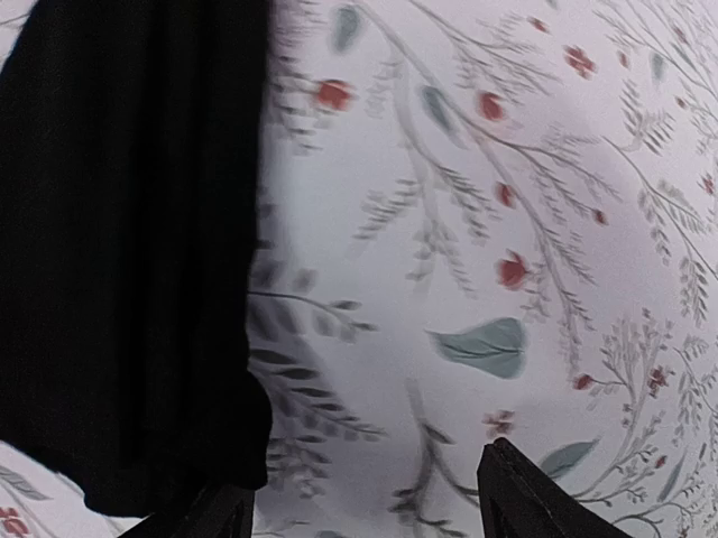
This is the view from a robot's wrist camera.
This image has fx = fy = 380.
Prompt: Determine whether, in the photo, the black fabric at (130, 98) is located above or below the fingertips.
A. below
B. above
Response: B

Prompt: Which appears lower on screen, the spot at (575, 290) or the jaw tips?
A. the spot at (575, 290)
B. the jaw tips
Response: B

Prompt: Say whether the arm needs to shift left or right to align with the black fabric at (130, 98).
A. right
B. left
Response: B

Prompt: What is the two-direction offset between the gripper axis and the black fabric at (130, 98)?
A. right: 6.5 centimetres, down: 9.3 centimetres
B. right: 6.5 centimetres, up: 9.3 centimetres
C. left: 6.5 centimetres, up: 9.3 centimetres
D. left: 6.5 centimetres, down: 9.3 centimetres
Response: C

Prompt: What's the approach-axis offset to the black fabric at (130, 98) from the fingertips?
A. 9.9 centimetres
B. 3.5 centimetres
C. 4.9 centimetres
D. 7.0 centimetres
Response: B

